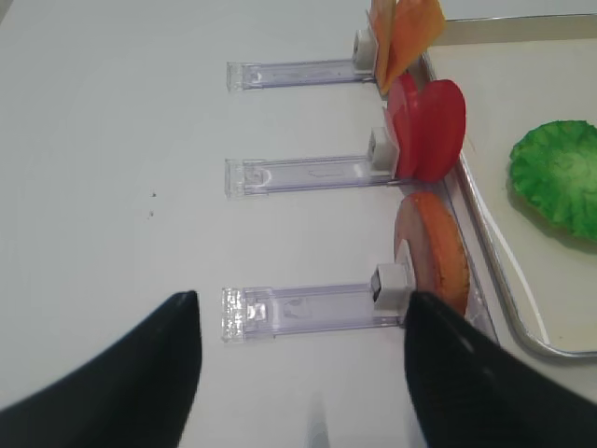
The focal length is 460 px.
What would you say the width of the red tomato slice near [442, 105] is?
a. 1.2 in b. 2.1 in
a
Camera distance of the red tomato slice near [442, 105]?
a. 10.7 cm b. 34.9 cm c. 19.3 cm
b
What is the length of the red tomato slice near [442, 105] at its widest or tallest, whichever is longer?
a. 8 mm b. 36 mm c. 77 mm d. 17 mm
c
